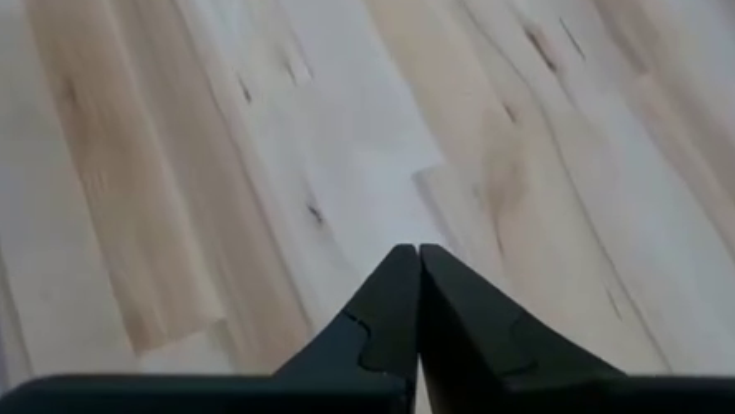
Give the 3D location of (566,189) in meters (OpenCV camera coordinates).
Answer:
(0.105, -0.009, 0.285)

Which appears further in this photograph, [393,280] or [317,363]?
[393,280]

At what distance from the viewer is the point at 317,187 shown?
27.6 centimetres

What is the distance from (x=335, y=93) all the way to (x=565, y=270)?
15.1cm

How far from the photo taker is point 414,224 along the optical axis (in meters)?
0.275

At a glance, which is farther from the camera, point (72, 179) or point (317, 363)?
point (72, 179)

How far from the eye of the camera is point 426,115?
11.45 inches

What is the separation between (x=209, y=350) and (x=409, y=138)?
144 millimetres

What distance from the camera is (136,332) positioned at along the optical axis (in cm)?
25.3

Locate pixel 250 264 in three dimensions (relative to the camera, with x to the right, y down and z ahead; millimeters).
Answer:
(-57, 28, 264)

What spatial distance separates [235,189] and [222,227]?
20mm

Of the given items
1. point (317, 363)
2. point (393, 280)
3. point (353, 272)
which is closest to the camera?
point (317, 363)

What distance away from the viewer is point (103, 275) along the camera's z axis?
25.9cm

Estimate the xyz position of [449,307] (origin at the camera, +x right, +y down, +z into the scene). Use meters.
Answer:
(0.012, 0.014, 0.079)

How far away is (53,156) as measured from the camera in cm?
27.2

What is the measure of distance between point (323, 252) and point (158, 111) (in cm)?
11.5

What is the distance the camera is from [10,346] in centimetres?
24.8

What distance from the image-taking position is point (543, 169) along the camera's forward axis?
0.941 feet

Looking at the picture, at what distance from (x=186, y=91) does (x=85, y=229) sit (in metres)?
0.086

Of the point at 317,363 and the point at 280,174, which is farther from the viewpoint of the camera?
the point at 280,174

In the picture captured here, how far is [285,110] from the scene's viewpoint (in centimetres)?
28.6

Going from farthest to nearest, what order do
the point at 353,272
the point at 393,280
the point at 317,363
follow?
the point at 353,272
the point at 393,280
the point at 317,363

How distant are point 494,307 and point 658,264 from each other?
0.239 m
